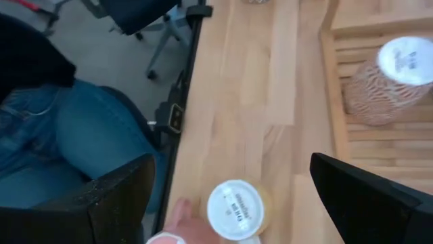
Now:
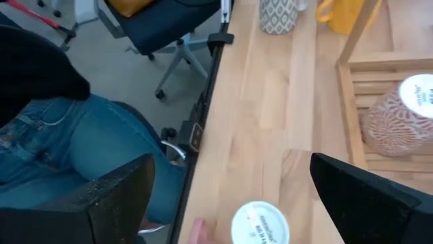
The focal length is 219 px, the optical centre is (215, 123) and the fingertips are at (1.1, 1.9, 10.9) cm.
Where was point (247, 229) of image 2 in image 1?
[224, 207]
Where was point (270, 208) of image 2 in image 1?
[245, 186]
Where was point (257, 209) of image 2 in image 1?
[233, 188]
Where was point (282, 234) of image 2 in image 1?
[257, 211]
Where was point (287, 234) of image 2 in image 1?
[261, 210]
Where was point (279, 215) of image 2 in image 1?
[253, 192]
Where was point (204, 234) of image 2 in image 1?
[188, 212]
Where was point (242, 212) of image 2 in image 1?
[218, 191]
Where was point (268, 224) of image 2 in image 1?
[244, 201]
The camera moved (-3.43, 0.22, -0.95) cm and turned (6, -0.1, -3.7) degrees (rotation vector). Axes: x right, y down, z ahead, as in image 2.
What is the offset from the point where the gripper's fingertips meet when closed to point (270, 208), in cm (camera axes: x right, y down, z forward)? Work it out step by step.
In image 1: (245, 186)
Lens distortion: small
Corrected for the turn = (245, 186) rotated by (-6, 0.1, 3.7) degrees = (241, 214)
Disparity in x = 241 - 270 = -29 px
Pixels from centre = 241 - 215 = 26 px
Depth = (focal length * move right - pixels from centre * move ahead) / disparity = (219 * (-3.43) - 26 * (-0.95)) / (-29) = (-751.17 - (-24.7)) / (-29) = -726.47 / (-29) = 25.1 cm
Right of the camera = (x - centre x) * depth / focal length = (270 - 215) * 25.1 / 219 = 6.3 cm
Down from the camera = (y - centre y) * depth / focal length = (208 - 123) * 25.1 / 219 = 9.7 cm
From the fingertips = (right, down, depth) - fingertips = (6.3, 9.7, 25.1) - (1.1, 1.9, 10.9) = (5.2, 7.8, 14.2) cm
Between the fingers? no
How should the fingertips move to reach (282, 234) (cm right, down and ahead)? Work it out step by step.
In image 1: (257, 211)
Lens distortion: small
Corrected for the turn = (257, 211) rotated by (-6, 0.1, 3.7) degrees = (253, 242)
Disparity in x = 253 - 282 = -29 px
Pixels from centre = 253 - 215 = 38 px
Depth = (focal length * move right - pixels from centre * move ahead) / disparity = (219 * (-3.43) - 38 * (-0.95)) / (-29) = (-751.17 - (-36.1)) / (-29) = -715.07 / (-29) = 24.7 cm
Right of the camera ≈ 7.7 cm
Down from the camera ≈ 12.6 cm
From the fingertips = (right, down, depth) - fingertips = (7.7, 12.6, 24.7) - (1.1, 1.9, 10.9) = (6.6, 10.7, 13.8) cm
Between the fingers? no
